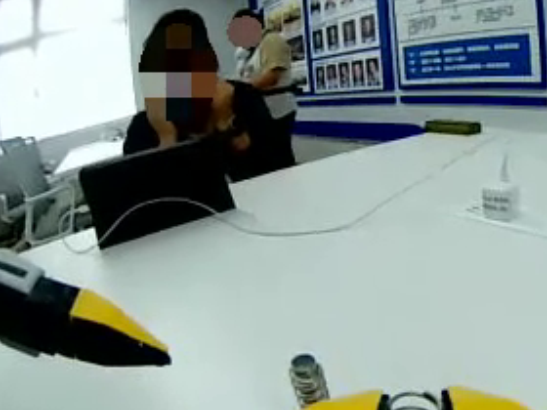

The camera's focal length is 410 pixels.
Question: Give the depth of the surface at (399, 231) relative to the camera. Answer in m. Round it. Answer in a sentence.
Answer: The surface at (399, 231) sits 0.4 m from the camera.

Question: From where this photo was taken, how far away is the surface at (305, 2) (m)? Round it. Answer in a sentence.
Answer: The surface at (305, 2) sits 3.6 m from the camera.

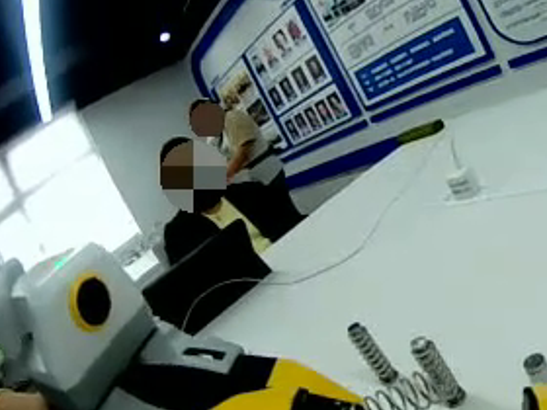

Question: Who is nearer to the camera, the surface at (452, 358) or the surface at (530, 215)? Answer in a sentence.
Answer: Of the two, the surface at (452, 358) and the surface at (530, 215), the one nearest the camera is the surface at (452, 358).

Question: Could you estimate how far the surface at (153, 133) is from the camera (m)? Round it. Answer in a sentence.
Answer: The picture puts the surface at (153, 133) at a depth of 4.9 m.

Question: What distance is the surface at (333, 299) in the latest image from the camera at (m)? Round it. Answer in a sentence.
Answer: In camera coordinates, the surface at (333, 299) in the latest image has a depth of 0.5 m.

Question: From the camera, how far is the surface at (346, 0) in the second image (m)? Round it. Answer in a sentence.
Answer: From where the picture was taken, the surface at (346, 0) in the second image is about 2.6 m away.

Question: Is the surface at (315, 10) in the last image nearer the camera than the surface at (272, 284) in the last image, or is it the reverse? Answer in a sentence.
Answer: Comparing the surface at (315, 10) in the last image with the surface at (272, 284) in the last image, the nearer to the camera is the surface at (272, 284) in the last image.

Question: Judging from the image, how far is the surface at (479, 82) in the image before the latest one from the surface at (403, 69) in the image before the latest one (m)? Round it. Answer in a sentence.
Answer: The straight-line distance between the surface at (479, 82) in the image before the latest one and the surface at (403, 69) in the image before the latest one is 0.7 m.

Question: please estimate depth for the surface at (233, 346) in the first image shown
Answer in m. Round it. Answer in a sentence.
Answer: The picture puts the surface at (233, 346) in the first image shown at a depth of 0.3 m.

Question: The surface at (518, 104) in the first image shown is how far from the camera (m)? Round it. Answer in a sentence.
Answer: The distance from the camera to the surface at (518, 104) in the first image shown is 2.0 m.

